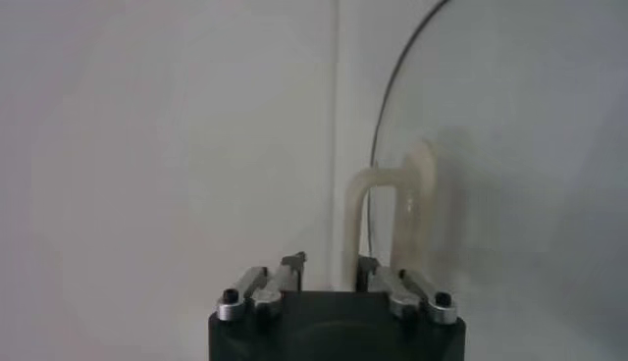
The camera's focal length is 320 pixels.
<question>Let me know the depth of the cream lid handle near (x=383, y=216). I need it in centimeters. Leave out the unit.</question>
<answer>29.3</answer>
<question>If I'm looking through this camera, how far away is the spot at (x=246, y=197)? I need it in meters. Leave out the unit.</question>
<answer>0.500</answer>
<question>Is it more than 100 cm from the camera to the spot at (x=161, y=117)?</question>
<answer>no</answer>
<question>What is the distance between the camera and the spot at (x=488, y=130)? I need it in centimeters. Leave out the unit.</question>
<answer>16.2</answer>
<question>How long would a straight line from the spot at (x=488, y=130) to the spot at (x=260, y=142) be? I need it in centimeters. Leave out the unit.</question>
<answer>36.3</answer>
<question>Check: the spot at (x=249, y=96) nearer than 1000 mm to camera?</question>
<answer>yes</answer>
